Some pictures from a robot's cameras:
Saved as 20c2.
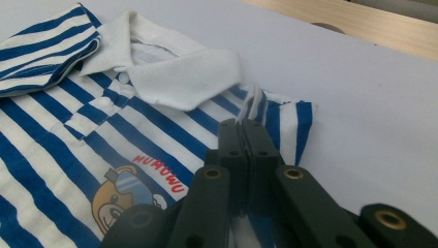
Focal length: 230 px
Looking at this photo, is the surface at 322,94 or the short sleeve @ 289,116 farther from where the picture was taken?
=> The surface at 322,94 is the farther one.
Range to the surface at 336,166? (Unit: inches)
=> Looks like 5.1 inches.
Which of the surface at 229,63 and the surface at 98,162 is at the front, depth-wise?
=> The surface at 98,162 is the nearer one.
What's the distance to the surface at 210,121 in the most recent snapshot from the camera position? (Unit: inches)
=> Close to 5.9 inches.
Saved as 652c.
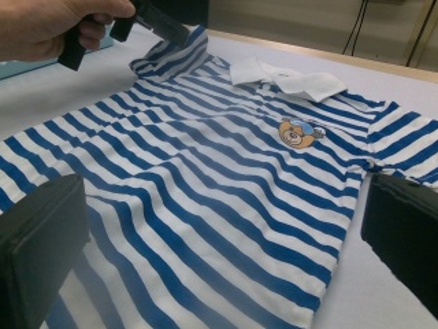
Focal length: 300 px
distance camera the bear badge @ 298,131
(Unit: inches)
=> I'd estimate 10.6 inches.
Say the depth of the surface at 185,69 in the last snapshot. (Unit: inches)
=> It's 15.1 inches away.
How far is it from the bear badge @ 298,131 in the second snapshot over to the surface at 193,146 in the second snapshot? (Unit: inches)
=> Straight line: 3.7 inches.
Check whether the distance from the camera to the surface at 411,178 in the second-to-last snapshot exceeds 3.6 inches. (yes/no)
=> Yes.
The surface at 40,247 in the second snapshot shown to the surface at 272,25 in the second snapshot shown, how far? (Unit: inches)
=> Straight line: 65.4 inches.
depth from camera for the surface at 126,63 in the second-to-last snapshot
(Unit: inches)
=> 6.4 inches from the camera.
